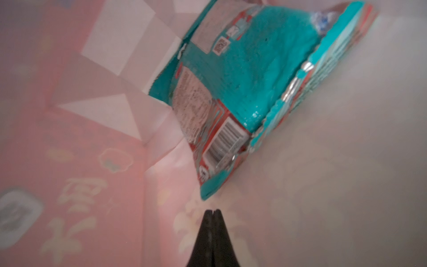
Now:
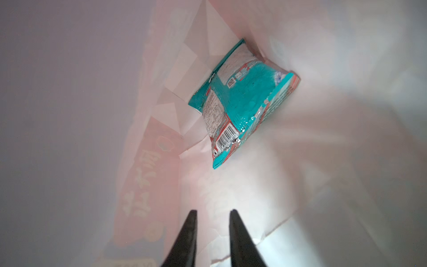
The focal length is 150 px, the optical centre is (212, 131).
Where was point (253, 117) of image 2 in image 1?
moved
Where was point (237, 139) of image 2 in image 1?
moved
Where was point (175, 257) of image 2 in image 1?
on the gripper
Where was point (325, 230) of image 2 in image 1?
out of view
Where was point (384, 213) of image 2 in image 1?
out of view
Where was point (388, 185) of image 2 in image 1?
out of view
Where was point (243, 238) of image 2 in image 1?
on the gripper
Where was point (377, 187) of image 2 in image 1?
out of view
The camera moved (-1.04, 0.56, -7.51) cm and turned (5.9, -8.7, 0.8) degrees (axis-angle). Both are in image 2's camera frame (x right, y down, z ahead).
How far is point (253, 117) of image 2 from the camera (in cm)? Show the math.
Same point in image 1: it moved, so can't triangulate
Depth by eye ~ 17.5 cm
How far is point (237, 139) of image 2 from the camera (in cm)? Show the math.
Same point in image 1: it moved, so can't triangulate
Depth by eye ~ 18.8 cm
